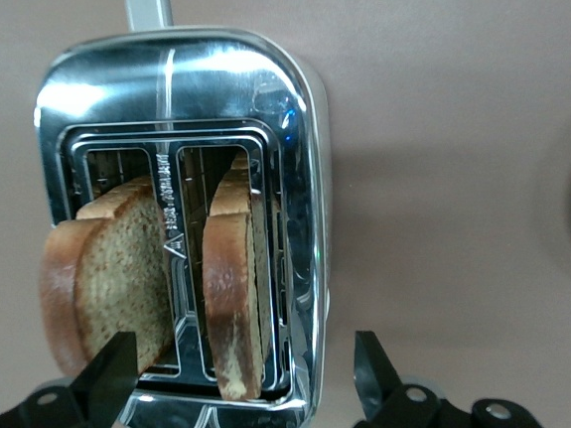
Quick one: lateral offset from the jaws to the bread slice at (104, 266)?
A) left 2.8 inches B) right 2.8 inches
A
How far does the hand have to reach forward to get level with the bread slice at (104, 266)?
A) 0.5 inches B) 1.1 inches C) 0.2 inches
B
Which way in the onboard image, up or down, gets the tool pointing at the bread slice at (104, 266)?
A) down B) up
B
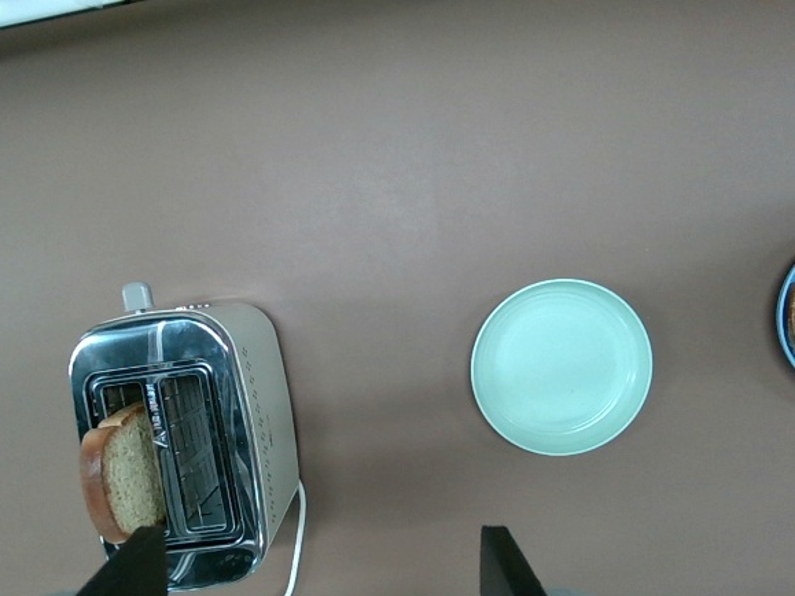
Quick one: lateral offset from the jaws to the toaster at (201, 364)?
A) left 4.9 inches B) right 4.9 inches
A
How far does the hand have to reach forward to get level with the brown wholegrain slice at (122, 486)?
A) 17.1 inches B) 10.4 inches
B
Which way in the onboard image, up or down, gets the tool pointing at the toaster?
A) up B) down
A
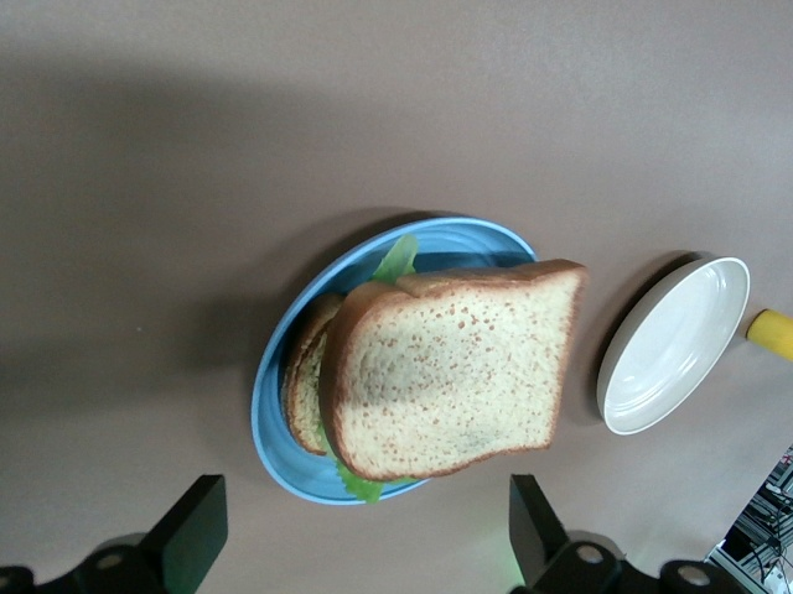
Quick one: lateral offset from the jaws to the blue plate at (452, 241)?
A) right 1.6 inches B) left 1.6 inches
A
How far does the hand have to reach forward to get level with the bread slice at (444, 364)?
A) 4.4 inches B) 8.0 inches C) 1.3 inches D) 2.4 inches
D
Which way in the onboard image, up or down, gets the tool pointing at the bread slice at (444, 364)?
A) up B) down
A
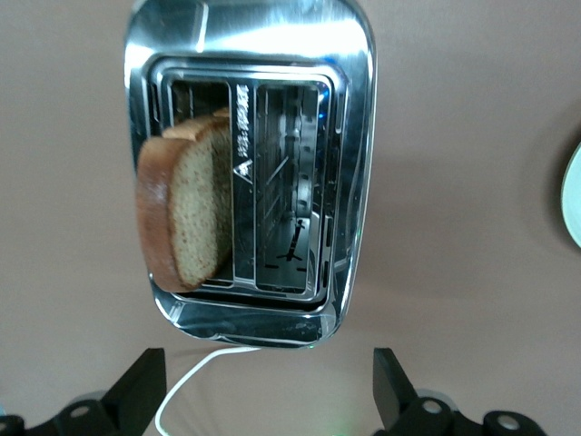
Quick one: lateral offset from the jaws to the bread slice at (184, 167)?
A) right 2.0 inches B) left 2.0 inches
B
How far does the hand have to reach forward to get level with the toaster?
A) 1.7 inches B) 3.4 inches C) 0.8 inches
A
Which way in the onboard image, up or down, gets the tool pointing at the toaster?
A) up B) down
A
